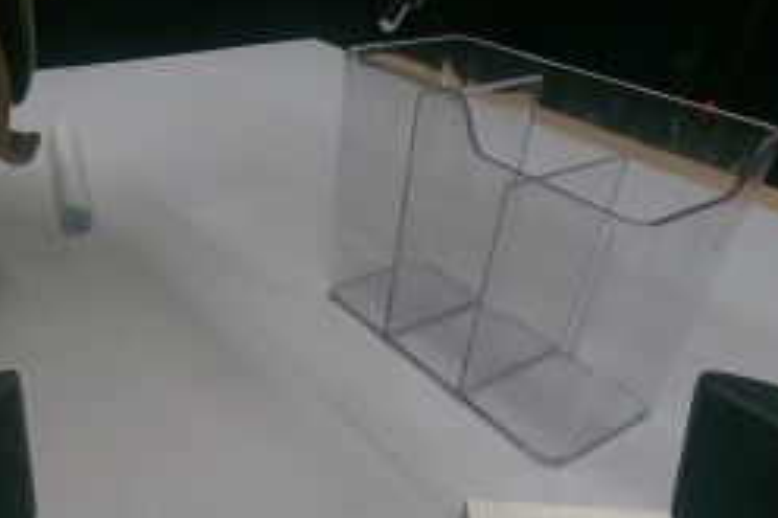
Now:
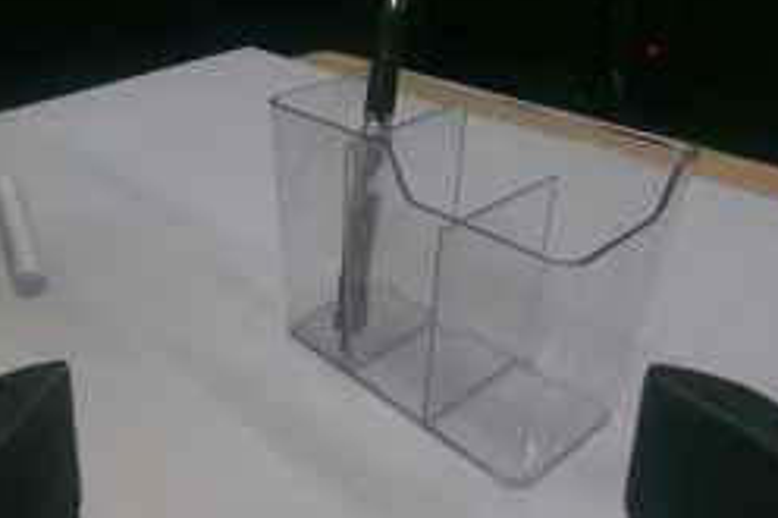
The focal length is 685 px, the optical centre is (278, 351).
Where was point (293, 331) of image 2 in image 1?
[335, 294]
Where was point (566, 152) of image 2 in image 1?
[641, 131]
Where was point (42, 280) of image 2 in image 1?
[88, 219]
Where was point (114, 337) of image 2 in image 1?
[154, 279]
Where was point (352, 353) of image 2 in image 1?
[393, 321]
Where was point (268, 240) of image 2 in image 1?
[316, 210]
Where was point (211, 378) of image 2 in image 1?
[247, 328]
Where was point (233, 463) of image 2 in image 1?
[262, 407]
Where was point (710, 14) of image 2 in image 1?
[776, 73]
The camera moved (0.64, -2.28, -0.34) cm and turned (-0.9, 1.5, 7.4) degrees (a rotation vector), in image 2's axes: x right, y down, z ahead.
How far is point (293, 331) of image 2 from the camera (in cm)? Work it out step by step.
Same point in image 1: (335, 294)
Lens distortion: small
With the camera's turn undone = (335, 294) rotated by (0.9, -1.5, -7.4) degrees = (309, 278)
Parallax in y = 278 - 331 = -53 px
Pixels from centre = 278 - 351 = -73 px
Depth = (focal length * move down - pixels from centre * move ahead) / parallax = (685 * (-2.28) - (-73) * (-0.34)) / (-53) = (-1561.8 - 24.82) / (-53) = -1586.62 / (-53) = 29.9 cm
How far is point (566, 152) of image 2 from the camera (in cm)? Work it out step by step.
Same point in image 1: (641, 131)
Lens distortion: small
With the camera's turn undone = (641, 131) rotated by (0.9, -1.5, -7.4) degrees = (589, 78)
Parallax in y = 78 - 152 = -74 px
Pixels from centre = 78 - 351 = -273 px
Depth = (focal length * move down - pixels from centre * move ahead) / parallax = (685 * (-2.28) - (-273) * (-0.34)) / (-74) = (-1561.8 - 92.82) / (-74) = -1654.62 / (-74) = 22.4 cm
